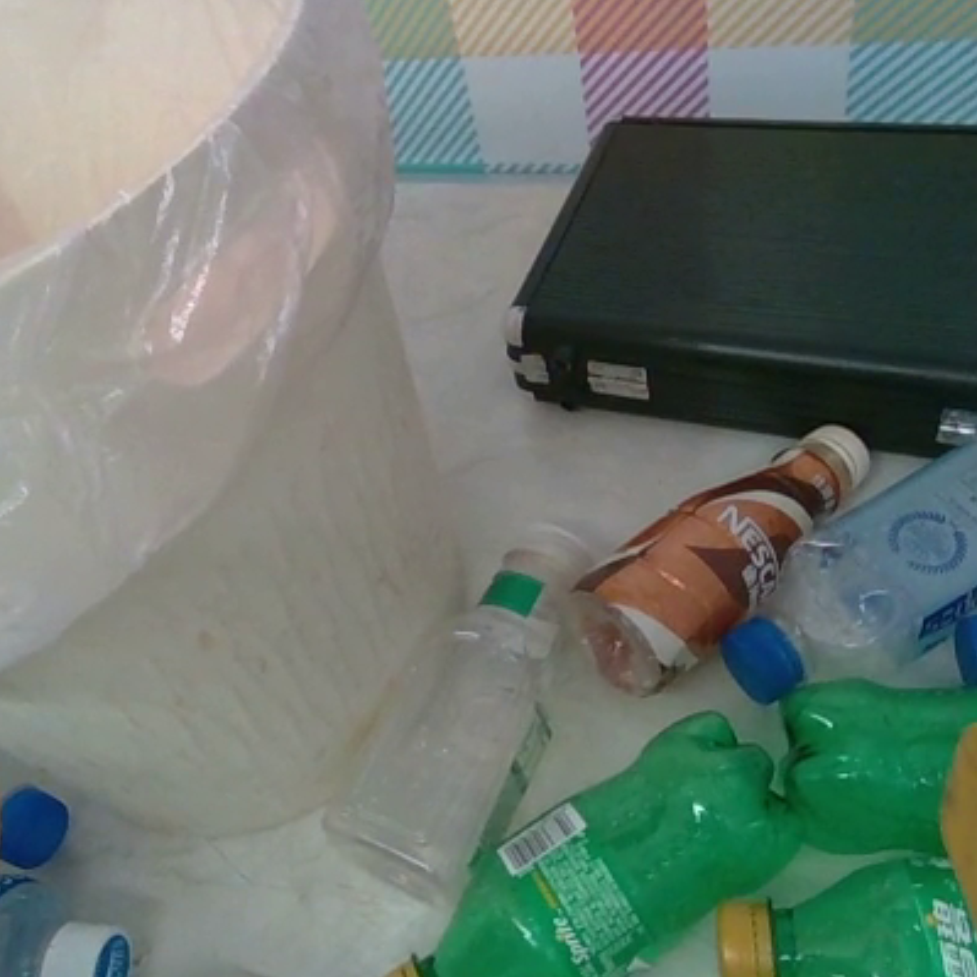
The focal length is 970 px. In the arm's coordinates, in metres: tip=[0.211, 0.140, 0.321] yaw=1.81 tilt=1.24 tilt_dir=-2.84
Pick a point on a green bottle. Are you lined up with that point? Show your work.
Green bottle: pixel (579, 902)
Spot straight below the gripper: below the picture
Error right in the picture ~ -0.011 m
Error up in the picture ~ 0.069 m
Picture right, in the arm's axes = (cos(yaw), sin(yaw)) = (cos(1.81), sin(1.81)) = (-0.237, 0.972)
Picture up, in the arm's axes = (-sin(yaw), cos(yaw)) = (-0.972, -0.237)
Move = error right * picture right + error up * picture up = -0.011 * (-0.237, 0.972) + 0.069 * (-0.972, -0.237) = (-0.064, -0.027) m
Goal = tip + move = (0.211, 0.140) + (-0.064, -0.027) = (0.147, 0.113) m
Length of the move = sqrt((-0.064)**2 + (-0.027)**2) = 0.069 m
Lined up (within 0.02 m)? 0.069 >= 0.02, so no
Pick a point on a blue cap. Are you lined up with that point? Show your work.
Blue cap: pixel (760, 652)
Spot straight below the gripper: below the picture
Error right in the picture ~ 0.067 m
Error up in the picture ~ 0.162 m
Picture right, in the arm's axes = (cos(yaw), sin(yaw)) = (cos(1.81), sin(1.81)) = (-0.237, 0.972)
Picture up, in the arm's axes = (-sin(yaw), cos(yaw)) = (-0.972, -0.237)
Move = error right * picture right + error up * picture up = 0.067 * (-0.237, 0.972) + 0.162 * (-0.972, -0.237) = (-0.173, 0.027) m
Goal = tip + move = (0.211, 0.140) + (-0.173, 0.027) = (0.038, 0.167) m
Length of the move = sqrt((-0.173)**2 + 0.027**2) = 0.175 m
Lined up (within 0.02 m)? 0.175 >= 0.02, so no
